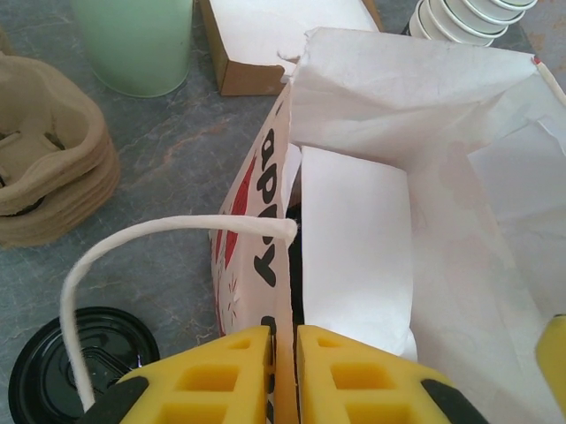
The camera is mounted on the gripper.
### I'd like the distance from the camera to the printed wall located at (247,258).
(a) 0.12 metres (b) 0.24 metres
a

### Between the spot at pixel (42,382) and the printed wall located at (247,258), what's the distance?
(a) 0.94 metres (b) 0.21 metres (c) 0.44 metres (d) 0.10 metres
b

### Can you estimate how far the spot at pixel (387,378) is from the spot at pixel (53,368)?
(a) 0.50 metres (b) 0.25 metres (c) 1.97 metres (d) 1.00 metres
b

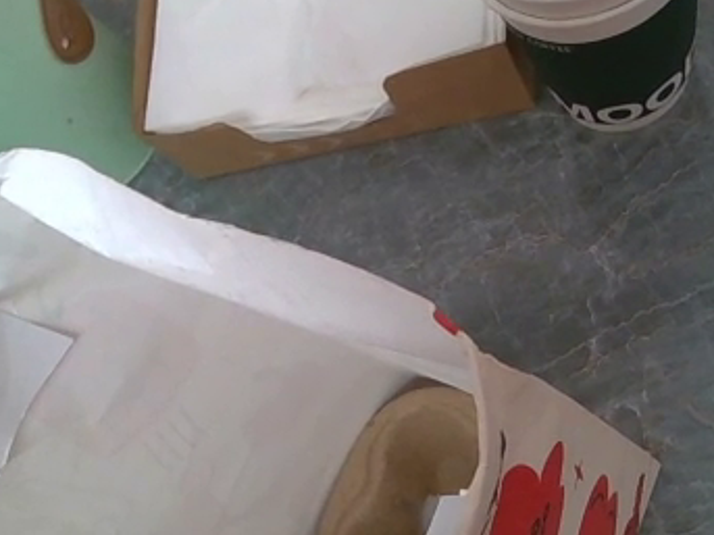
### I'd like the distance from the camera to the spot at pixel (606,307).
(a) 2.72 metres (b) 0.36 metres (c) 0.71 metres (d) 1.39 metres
b

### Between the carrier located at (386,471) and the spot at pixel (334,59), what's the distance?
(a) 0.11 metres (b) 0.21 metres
b

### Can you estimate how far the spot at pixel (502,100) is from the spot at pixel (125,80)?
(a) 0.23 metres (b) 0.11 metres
a

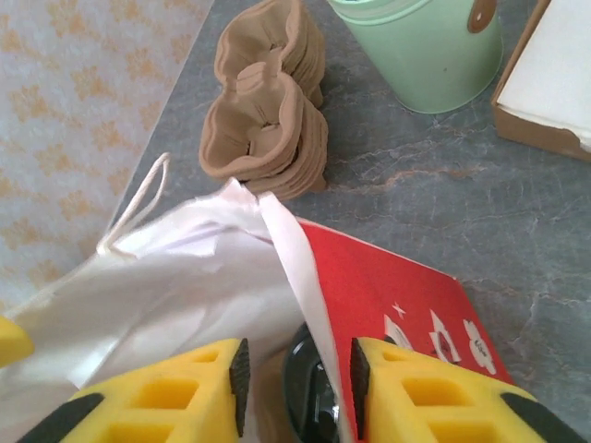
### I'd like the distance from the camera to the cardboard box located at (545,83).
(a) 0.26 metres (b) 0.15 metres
a

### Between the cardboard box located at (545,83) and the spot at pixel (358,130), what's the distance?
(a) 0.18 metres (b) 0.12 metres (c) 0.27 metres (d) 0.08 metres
a

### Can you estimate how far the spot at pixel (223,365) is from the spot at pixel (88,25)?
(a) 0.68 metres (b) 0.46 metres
a

